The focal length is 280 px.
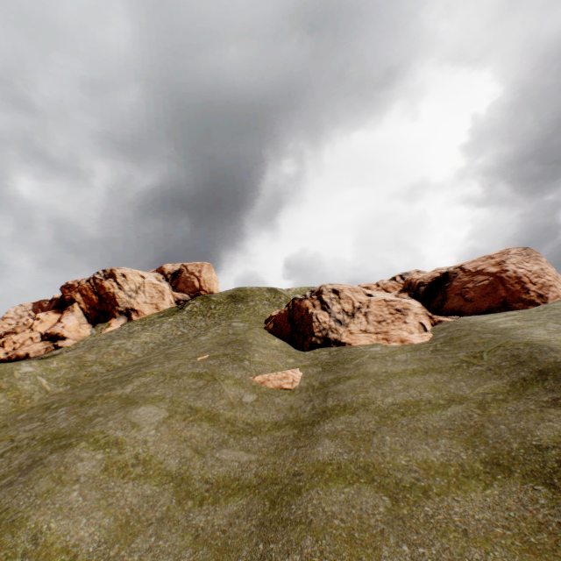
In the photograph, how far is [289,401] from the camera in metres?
13.8

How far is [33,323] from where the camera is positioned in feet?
140

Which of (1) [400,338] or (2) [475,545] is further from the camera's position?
(1) [400,338]

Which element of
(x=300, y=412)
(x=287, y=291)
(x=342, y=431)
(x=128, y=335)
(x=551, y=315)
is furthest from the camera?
(x=287, y=291)

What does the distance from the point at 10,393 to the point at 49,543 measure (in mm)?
16722

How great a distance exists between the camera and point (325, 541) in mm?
5699

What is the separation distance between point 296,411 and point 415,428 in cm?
506

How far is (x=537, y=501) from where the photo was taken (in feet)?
17.6

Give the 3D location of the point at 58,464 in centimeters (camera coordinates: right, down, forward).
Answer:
(-761, 629, 961)

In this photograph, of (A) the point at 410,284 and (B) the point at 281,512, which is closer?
(B) the point at 281,512

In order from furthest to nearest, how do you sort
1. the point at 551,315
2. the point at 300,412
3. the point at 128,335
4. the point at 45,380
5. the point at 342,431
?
the point at 128,335 → the point at 45,380 → the point at 551,315 → the point at 300,412 → the point at 342,431

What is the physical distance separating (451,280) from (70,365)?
33.9 meters

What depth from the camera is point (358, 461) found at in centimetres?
783

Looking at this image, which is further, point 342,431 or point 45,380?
point 45,380

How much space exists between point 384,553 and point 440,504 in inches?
64.8

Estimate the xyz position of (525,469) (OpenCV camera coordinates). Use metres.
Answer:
(5.32, 4.10, 6.09)

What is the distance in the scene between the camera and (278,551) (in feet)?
19.1

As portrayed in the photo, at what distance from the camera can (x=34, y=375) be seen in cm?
2112

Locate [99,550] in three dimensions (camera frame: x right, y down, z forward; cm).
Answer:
(-441, 657, 683)

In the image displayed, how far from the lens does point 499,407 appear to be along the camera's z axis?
8.46m

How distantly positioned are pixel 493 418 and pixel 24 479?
1481 cm

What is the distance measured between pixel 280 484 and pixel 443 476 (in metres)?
4.19

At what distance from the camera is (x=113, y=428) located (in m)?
11.6
